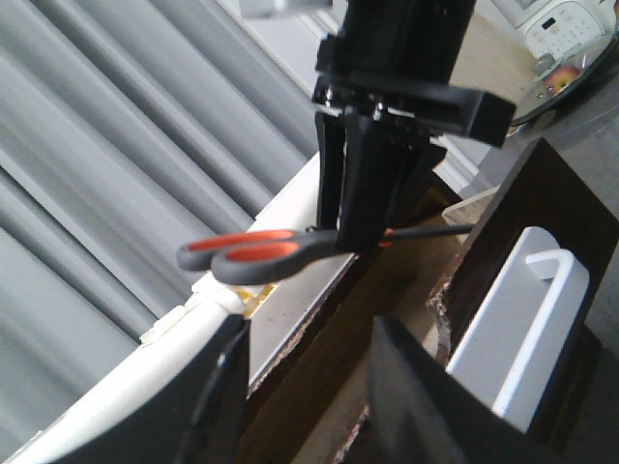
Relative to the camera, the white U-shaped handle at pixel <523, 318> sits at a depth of 23.1cm.
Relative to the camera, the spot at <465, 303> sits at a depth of 22.9cm.
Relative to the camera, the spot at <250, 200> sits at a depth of 91.5cm.
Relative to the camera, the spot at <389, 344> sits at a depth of 10.0cm.
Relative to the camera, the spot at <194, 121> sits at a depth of 92.0cm.
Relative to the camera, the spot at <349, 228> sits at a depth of 25.1cm.
